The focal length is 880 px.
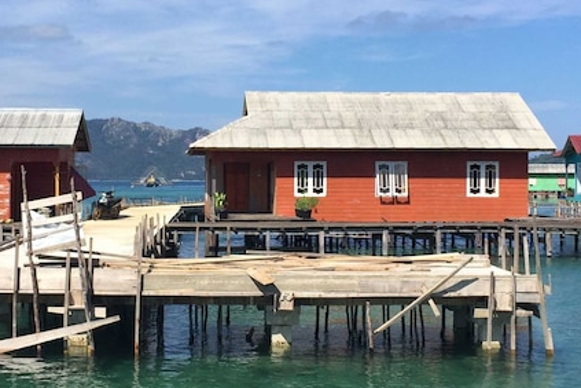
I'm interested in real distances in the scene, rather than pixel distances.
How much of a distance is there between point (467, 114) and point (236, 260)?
22.1 metres

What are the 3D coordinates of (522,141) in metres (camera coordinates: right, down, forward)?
(9.47, -2.19, 36.73)

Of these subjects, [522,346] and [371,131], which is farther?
[371,131]

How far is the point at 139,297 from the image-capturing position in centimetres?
1729

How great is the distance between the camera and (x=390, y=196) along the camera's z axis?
1453 inches

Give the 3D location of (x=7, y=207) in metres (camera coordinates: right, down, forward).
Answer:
(-11.90, 0.56, 36.67)

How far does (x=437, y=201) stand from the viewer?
37.2m

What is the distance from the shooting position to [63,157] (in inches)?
1510

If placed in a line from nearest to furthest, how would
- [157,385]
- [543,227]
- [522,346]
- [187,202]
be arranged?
[157,385]
[522,346]
[543,227]
[187,202]

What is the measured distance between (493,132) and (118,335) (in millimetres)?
21697

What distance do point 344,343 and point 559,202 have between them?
2723 cm

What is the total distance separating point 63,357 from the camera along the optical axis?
18293mm

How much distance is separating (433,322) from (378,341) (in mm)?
2844

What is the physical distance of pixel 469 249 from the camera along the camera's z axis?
39.9m

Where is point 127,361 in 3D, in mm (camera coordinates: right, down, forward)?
(-3372, 3426, 18299)

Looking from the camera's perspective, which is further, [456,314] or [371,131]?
[371,131]

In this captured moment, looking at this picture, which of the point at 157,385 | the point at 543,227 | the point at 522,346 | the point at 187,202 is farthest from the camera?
the point at 187,202

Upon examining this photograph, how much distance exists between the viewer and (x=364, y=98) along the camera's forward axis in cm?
3954

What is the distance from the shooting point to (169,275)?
1757cm

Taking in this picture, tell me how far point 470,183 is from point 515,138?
2617 millimetres

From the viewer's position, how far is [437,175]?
3706cm

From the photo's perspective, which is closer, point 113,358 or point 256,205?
point 113,358

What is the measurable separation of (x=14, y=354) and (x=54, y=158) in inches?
781
